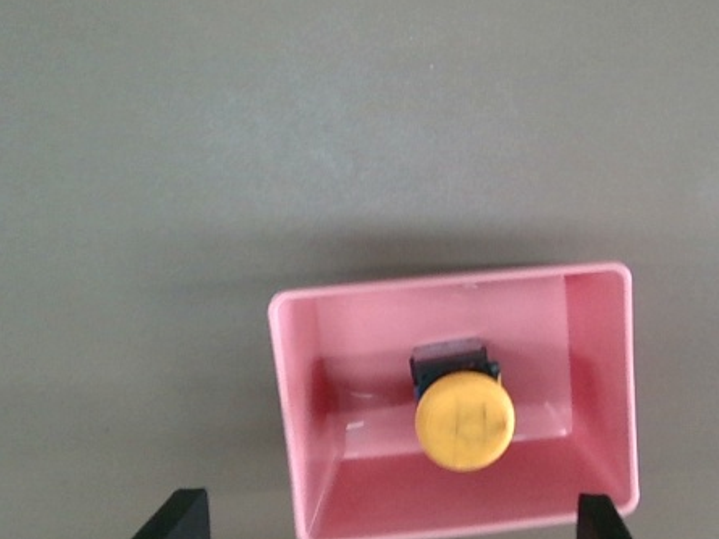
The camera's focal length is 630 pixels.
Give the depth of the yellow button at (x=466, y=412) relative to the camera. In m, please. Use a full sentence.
From where the picture was taken, the yellow button at (x=466, y=412) is about 0.240 meters away.

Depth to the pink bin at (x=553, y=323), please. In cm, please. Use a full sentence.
The camera is separated from the pink bin at (x=553, y=323) by 32.1 centimeters.

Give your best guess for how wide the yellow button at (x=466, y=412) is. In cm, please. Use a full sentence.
The estimated width of the yellow button at (x=466, y=412) is 3.8 centimeters.

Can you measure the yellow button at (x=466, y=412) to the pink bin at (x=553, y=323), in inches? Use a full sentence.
The distance of the yellow button at (x=466, y=412) from the pink bin at (x=553, y=323) is about 3.9 inches.

